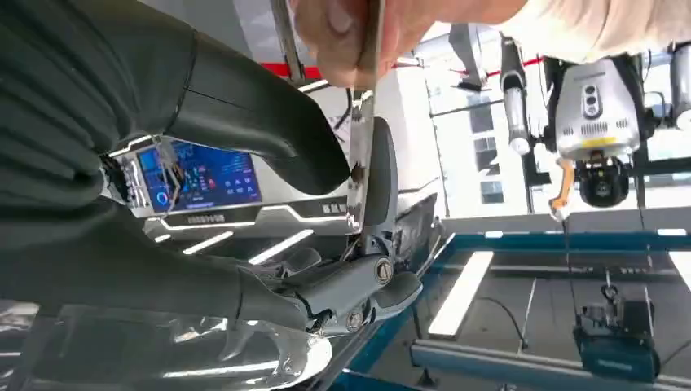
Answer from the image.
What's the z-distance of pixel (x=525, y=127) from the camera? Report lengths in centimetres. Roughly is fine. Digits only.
165
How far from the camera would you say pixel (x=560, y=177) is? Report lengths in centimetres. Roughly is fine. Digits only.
158
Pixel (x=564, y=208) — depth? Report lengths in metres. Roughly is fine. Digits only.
1.59
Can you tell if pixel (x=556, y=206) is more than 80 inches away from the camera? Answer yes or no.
No
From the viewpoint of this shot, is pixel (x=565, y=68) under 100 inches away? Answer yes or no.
Yes
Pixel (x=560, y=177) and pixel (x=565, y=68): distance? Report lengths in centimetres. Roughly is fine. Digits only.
47
